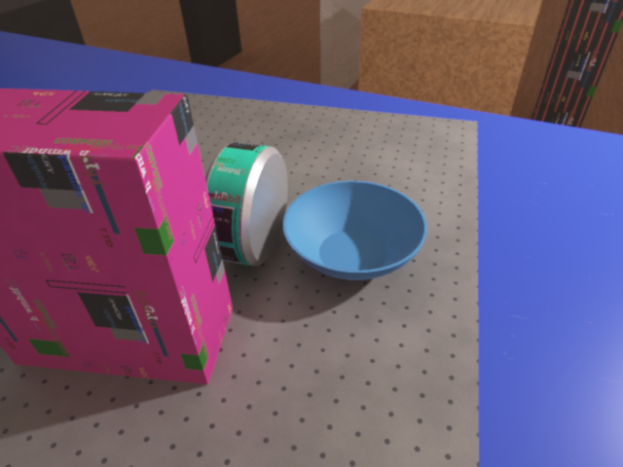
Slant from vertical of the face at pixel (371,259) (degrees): 90
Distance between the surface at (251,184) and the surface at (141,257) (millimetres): 102
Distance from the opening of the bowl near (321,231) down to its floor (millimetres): 30
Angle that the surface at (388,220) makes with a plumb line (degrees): 43
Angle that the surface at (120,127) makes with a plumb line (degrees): 90
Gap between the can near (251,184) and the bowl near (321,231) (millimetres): 7
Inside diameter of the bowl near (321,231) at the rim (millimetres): 98
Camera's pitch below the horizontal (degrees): 41
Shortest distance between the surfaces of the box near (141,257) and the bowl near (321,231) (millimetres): 48
